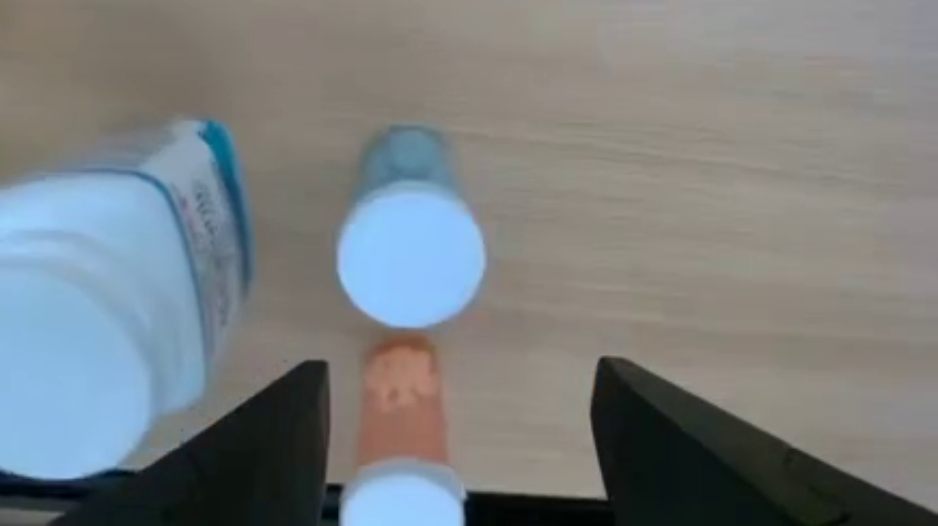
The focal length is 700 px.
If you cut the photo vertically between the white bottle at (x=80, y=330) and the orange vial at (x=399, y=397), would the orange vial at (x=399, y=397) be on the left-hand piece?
no
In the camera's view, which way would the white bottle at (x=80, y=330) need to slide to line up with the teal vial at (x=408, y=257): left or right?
right
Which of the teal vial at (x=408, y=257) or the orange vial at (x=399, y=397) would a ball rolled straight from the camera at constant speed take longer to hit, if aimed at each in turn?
the orange vial
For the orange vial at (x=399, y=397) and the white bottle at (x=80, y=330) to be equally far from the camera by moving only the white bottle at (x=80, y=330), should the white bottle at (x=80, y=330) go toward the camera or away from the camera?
away from the camera
